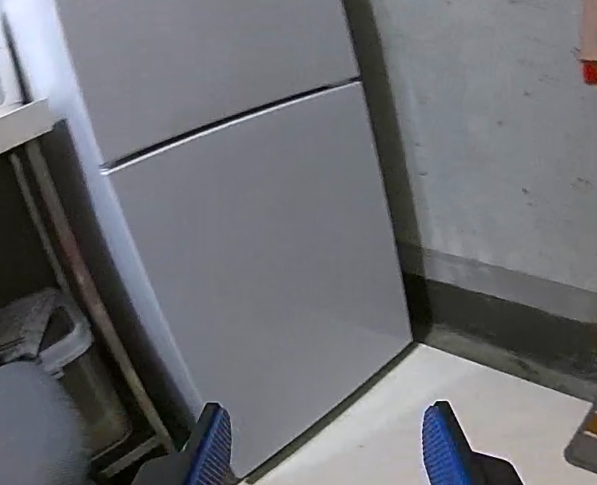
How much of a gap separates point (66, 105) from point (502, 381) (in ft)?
3.07

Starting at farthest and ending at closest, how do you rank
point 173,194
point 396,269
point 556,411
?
point 396,269
point 556,411
point 173,194

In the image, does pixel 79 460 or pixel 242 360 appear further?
pixel 242 360

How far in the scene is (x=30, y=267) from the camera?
1.03 meters

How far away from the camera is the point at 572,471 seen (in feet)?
2.16

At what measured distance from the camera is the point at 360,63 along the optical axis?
0.98m

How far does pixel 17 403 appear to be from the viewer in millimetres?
406

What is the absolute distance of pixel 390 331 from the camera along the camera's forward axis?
1032 millimetres

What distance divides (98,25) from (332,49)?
1.360 ft

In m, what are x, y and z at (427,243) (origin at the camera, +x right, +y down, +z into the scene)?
(0.282, -0.001, 1.053)

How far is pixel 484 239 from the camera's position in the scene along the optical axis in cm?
93.3

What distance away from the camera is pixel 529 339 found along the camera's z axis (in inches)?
36.48

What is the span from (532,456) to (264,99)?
0.74 meters

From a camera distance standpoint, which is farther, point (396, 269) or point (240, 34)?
point (396, 269)

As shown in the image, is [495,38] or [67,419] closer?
[67,419]

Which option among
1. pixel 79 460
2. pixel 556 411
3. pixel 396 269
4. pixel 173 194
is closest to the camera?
pixel 79 460

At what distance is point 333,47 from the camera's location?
2.719ft

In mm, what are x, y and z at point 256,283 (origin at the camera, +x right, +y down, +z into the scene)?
(-67, 65, 793)

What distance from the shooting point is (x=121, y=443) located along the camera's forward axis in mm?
871

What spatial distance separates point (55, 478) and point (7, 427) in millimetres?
113

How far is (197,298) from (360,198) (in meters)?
0.37

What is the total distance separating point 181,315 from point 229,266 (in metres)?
0.11

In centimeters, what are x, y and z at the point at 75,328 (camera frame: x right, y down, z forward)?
(-39.7, 14.4, 80.2)
